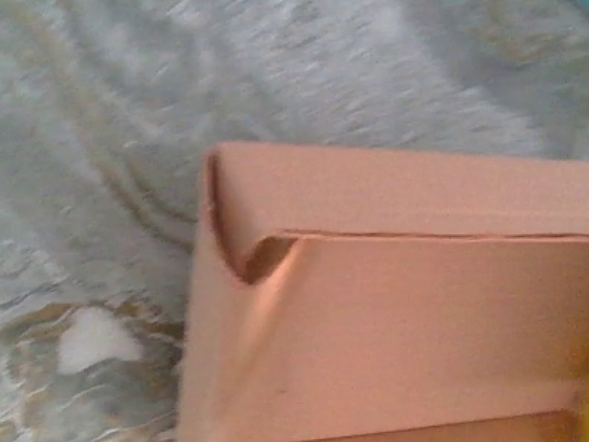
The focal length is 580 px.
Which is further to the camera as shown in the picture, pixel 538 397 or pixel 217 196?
pixel 538 397

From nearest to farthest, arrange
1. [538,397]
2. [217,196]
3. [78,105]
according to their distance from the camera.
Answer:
[217,196] → [78,105] → [538,397]

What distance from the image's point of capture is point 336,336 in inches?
6.37

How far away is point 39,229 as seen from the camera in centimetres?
14.4

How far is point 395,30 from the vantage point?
0.604 ft

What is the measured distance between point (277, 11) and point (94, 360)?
0.11 meters

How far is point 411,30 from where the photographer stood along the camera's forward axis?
0.614 ft

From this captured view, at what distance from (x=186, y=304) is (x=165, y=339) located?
0.01 m

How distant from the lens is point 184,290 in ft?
0.53

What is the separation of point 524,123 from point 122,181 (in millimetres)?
144

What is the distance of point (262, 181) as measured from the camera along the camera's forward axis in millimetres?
104

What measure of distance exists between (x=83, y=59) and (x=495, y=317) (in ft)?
0.45

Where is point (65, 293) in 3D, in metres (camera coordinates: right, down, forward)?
(-0.060, 0.019, 0.148)

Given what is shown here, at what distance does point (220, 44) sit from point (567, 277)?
12.2 centimetres

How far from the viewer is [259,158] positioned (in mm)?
114

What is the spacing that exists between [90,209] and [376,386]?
0.320 ft

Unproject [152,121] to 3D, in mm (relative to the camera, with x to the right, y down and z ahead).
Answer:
(-37, -26, 154)

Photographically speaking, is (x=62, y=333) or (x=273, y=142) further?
(x=273, y=142)

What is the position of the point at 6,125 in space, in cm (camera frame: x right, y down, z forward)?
(-6.9, -2.3, 13.9)

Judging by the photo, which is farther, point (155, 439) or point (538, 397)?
point (538, 397)

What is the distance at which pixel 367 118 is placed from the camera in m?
0.18

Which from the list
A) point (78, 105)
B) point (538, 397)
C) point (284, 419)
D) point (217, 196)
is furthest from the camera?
point (538, 397)

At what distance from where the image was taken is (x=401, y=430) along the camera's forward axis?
0.607 ft
